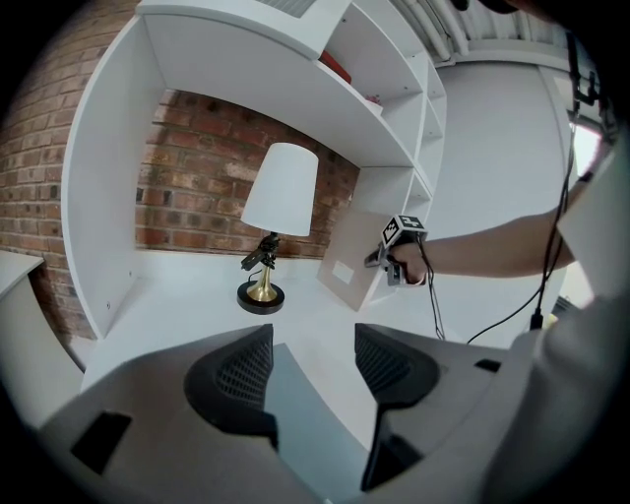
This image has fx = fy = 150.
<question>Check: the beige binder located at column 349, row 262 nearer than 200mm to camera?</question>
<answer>no</answer>
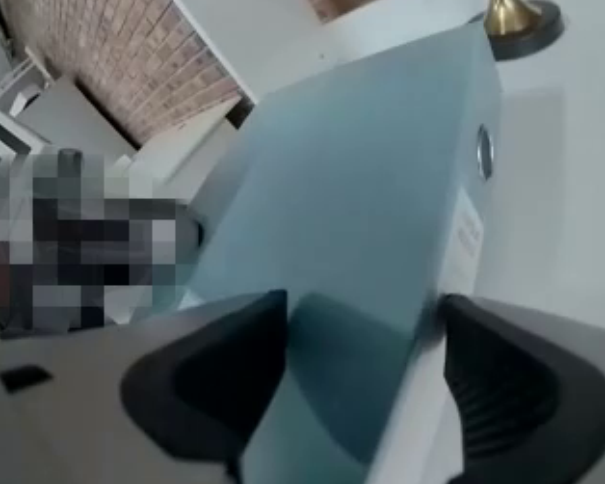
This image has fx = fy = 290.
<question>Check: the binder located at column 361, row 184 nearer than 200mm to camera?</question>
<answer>yes</answer>
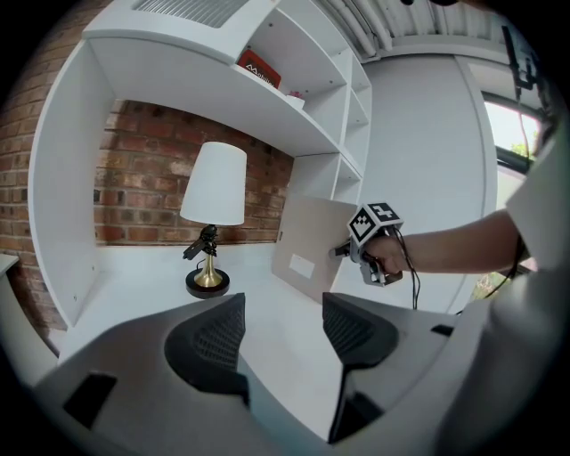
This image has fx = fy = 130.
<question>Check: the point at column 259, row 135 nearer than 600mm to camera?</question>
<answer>yes</answer>
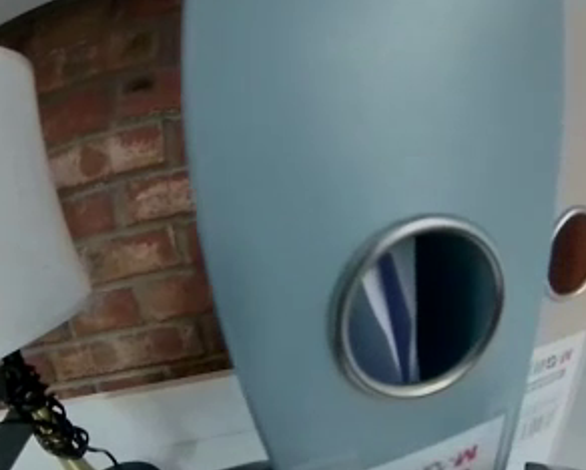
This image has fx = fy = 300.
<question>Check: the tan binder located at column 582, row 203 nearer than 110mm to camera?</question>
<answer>yes</answer>
